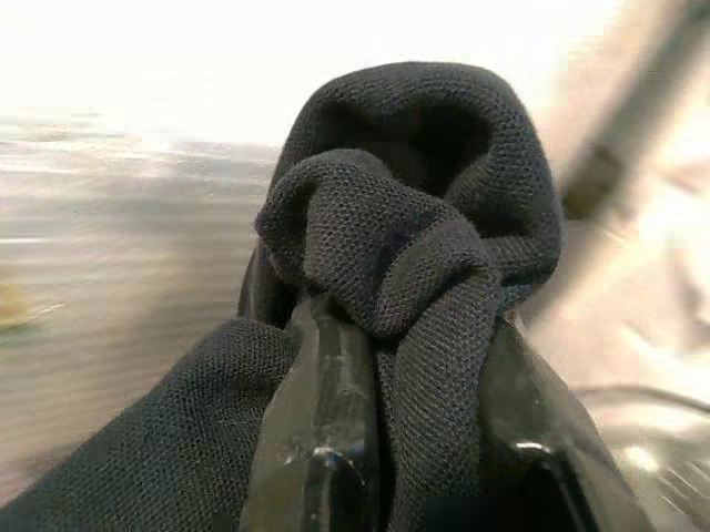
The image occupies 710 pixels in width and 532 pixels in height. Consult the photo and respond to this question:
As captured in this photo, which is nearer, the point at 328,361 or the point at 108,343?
the point at 328,361

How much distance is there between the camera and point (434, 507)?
2.22 inches

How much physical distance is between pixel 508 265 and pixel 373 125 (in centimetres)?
3.5

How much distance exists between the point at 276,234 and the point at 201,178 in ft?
0.360

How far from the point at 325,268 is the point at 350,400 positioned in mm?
22

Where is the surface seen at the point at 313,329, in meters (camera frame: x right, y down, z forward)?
(-0.008, 0.011, 0.076)

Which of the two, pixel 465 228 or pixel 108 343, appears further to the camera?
pixel 108 343

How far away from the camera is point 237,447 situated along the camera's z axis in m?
0.081

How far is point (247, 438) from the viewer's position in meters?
0.082

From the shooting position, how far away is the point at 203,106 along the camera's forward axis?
0.169 m

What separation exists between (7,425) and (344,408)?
0.224 m

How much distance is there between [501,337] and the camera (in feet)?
0.218

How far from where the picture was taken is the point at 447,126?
80 millimetres

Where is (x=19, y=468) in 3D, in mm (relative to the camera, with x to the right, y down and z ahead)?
(-165, 99, 219)

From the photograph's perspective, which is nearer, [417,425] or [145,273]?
[417,425]

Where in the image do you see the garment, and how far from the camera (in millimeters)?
[411, 198], 73 millimeters

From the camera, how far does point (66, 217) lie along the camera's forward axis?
6.40 inches

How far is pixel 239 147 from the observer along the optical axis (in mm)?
181
